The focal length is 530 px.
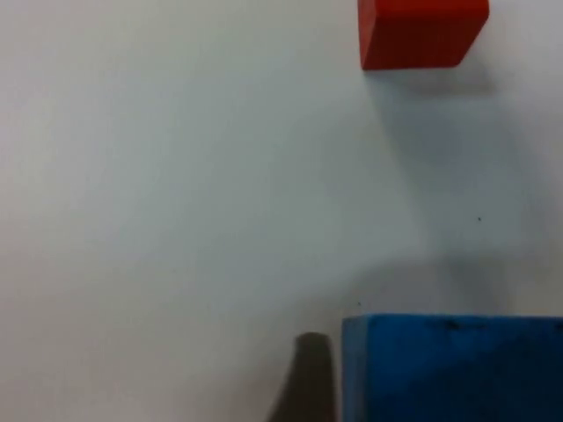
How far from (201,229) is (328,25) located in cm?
7.2

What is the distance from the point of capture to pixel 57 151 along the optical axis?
0.500ft

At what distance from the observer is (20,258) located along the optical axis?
14.6 centimetres

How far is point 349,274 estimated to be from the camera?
14.7 centimetres

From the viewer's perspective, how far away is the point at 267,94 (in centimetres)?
15.7

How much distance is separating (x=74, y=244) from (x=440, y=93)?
113 millimetres

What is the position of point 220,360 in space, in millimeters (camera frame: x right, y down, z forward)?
(-16, 36, 142)

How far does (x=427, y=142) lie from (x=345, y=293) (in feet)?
0.16

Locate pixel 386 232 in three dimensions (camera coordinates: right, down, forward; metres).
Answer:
(0.030, 0.002, 0.150)

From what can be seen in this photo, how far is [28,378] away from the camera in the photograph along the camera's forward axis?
0.461 ft

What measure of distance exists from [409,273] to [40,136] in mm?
111

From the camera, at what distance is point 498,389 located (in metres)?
0.09

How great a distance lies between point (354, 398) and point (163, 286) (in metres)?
0.06

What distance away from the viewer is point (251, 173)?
0.500 ft

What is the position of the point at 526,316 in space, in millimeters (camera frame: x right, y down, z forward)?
(67, 24, 147)

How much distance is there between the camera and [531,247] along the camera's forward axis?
5.89 inches

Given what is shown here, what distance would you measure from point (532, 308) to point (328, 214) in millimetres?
60

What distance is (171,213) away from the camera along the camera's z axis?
15.0 centimetres
